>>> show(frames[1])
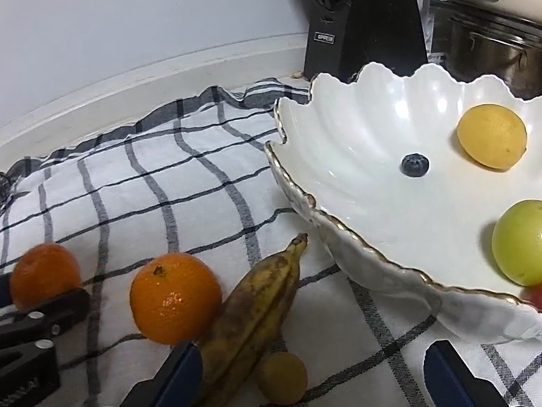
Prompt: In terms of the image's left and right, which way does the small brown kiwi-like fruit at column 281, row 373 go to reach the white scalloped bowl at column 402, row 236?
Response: right

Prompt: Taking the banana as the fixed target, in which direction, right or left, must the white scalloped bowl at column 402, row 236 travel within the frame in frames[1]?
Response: left

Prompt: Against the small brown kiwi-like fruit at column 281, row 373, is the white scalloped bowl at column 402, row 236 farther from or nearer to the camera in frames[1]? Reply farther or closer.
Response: farther

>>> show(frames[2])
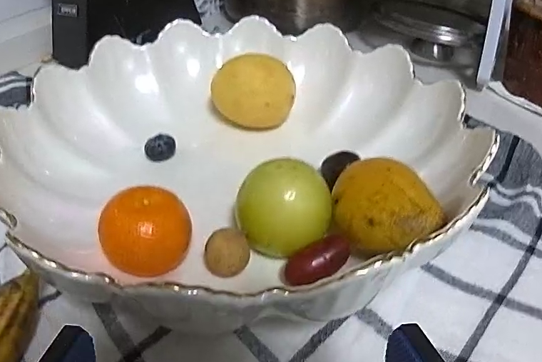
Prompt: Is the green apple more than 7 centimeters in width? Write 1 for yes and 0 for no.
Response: 0

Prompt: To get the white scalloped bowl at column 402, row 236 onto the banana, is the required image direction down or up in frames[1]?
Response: down

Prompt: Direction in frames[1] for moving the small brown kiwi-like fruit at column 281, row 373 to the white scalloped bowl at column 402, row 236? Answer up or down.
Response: up

